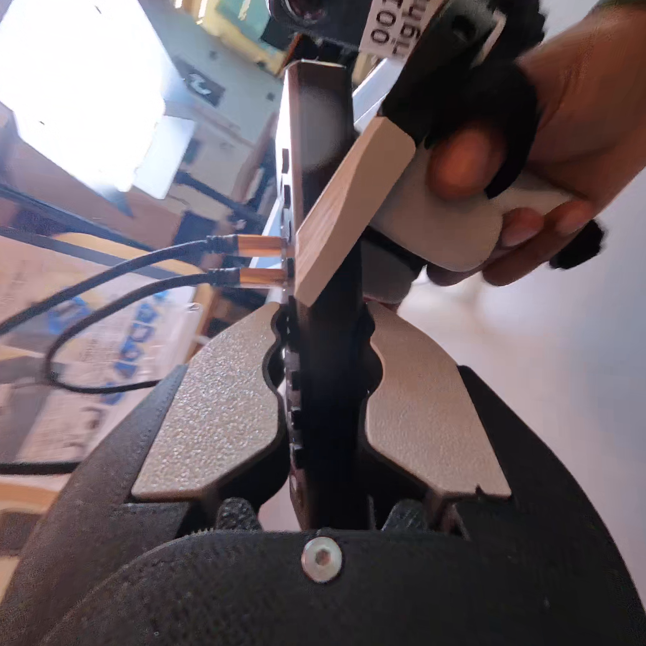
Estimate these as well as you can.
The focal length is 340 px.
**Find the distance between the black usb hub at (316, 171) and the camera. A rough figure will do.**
11 centimetres

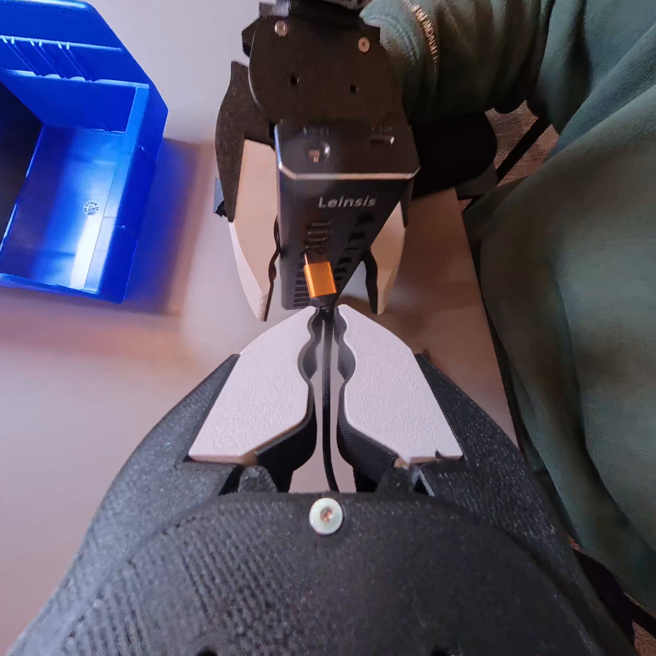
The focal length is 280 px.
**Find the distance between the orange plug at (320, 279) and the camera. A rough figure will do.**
13 centimetres

